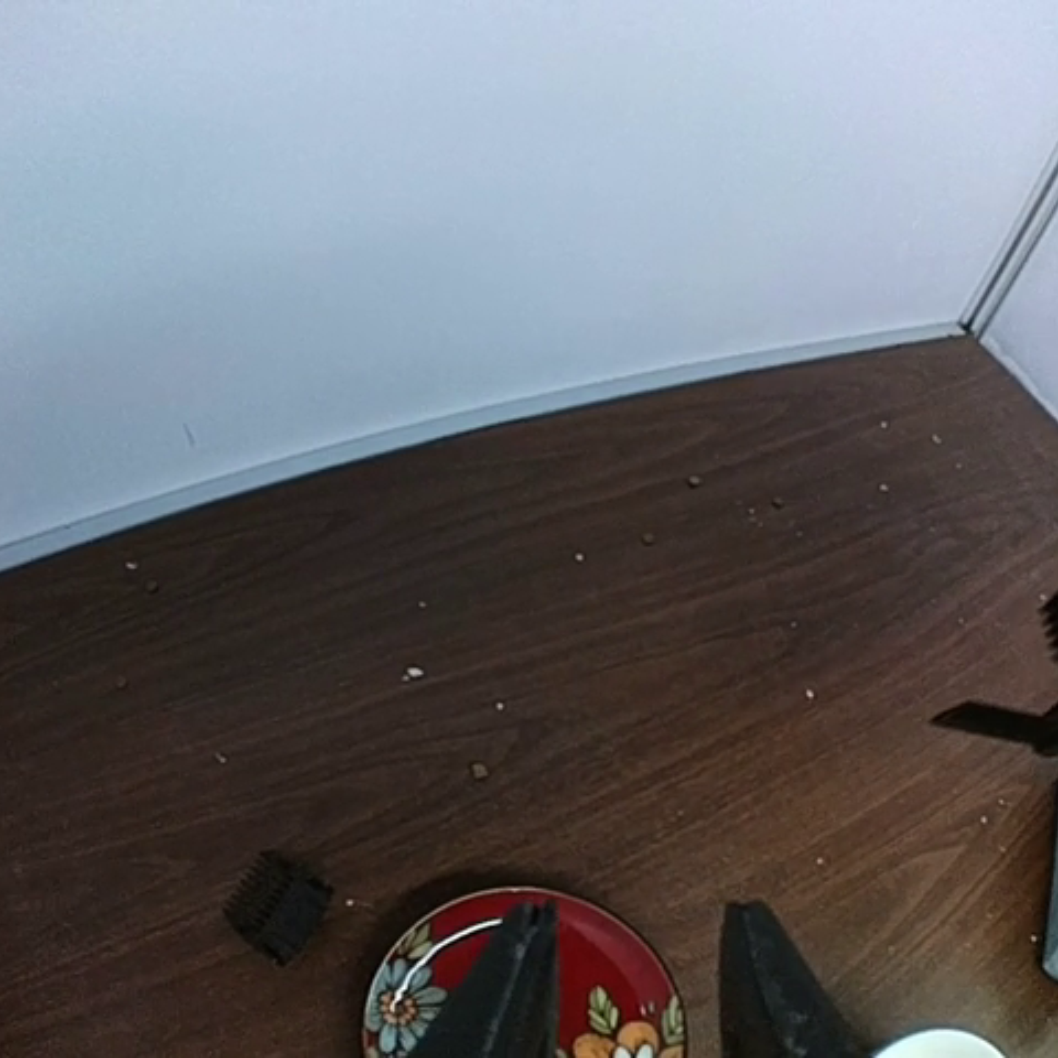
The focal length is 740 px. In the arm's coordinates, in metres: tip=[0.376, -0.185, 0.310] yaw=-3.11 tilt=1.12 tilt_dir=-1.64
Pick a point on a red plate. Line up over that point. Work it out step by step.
Red plate: at (620, 1003)
Going straight down, the gripper lands at: (518, 1025)
Gap right in the image ~ 0.050 m
Gap up in the image ~ 0.013 m
Image right, in the arm's axes = (cos(yaw), sin(yaw)) = (cos(-3.11), sin(-3.11)) = (-1.000, -0.032)
Image up, in the arm's axes = (-sin(yaw), cos(yaw)) = (0.032, -1.000)
Move = gap right * image right + gap up * image up = 0.050 * (-1.000, -0.032) + 0.013 * (0.032, -1.000) = (-0.050, -0.015) m
Goal = tip + move = (0.376, -0.185) + (-0.050, -0.015) = (0.326, -0.200) m
Length of the move = sqrt((-0.050)**2 + (-0.015)**2) = 0.052 m
Lined up already (within 0.02 m)? 0.052 >= 0.02, so no
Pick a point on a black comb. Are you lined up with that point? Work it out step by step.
Black comb: at (276, 904)
Going straight down, the gripper lands at: (518, 1025)
Gap right in the image ~ -0.130 m
Gap up in the image ~ 0.044 m
Image right, in the arm's axes = (cos(yaw), sin(yaw)) = (cos(-3.11), sin(-3.11)) = (-1.000, -0.032)
Image up, in the arm's axes = (-sin(yaw), cos(yaw)) = (0.032, -1.000)
Move = gap right * image right + gap up * image up = -0.130 * (-1.000, -0.032) + 0.044 * (0.032, -1.000) = (0.131, -0.040) m
Goal = tip + move = (0.376, -0.185) + (0.131, -0.040) = (0.507, -0.225) m
Length of the move = sqrt(0.131**2 + (-0.040)**2) = 0.137 m
Lined up (within 0.02 m)? 0.137 >= 0.02, so no
